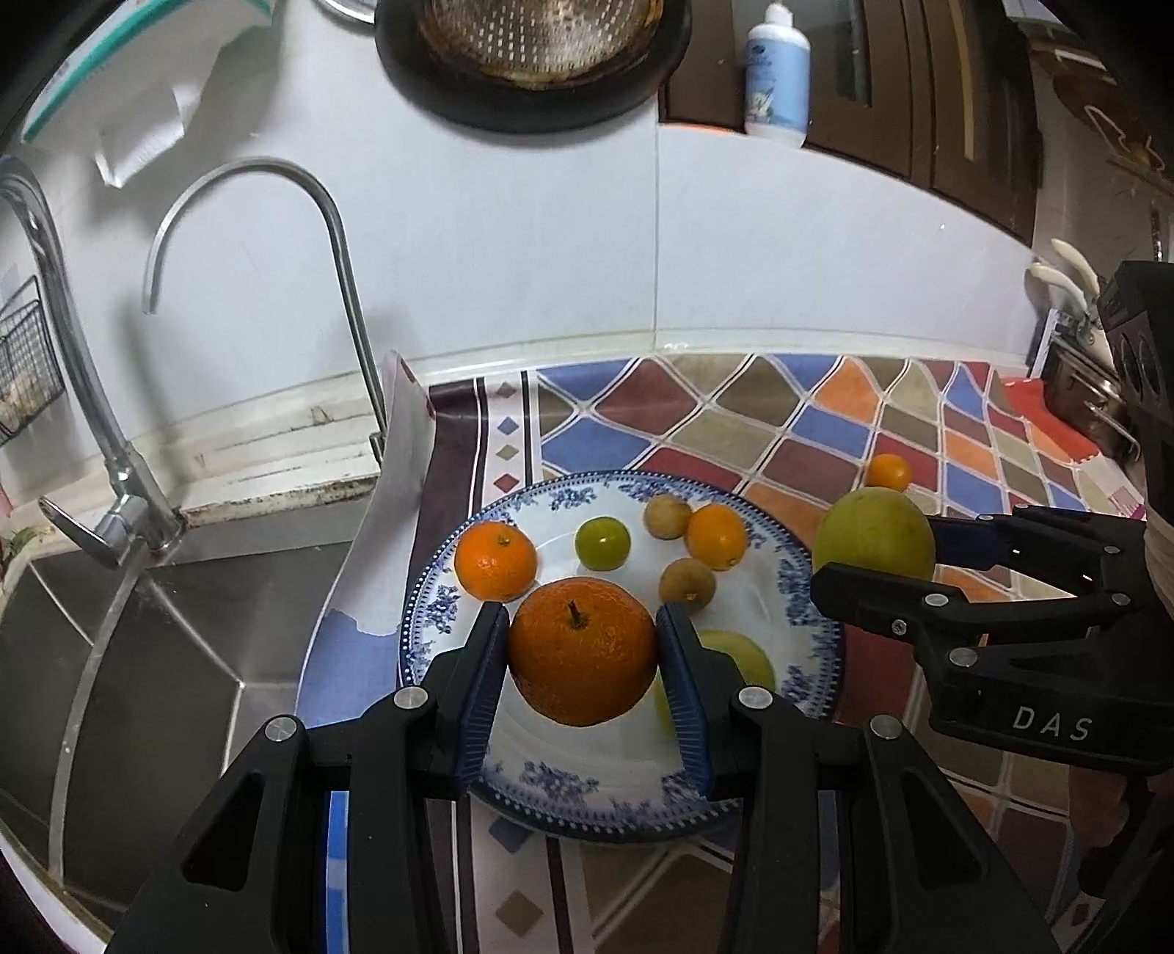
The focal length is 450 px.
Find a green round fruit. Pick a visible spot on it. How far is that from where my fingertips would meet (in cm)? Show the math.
Where the fingertips would meet: at (580, 616), depth ≈ 13.1 cm
Green round fruit: at (601, 541), depth ≈ 23.4 cm
Forward = object depth - fingertip depth = 23.4 - 13.1 = 10.3 cm
Right of the fingertips ≈ 1.1 cm
Down from the fingertips ≈ -1.2 cm
Total distance = sqrt(forward^2 + right^2 + down^2) = sqrt(10.3^2 + 1.1^2 + (-1.2)^2) = 10.4 cm
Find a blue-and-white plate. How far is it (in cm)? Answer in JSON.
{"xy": [613, 780], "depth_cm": 15.1}
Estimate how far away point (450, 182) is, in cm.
26.5
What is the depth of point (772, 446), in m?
0.339
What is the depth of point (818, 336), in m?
0.399
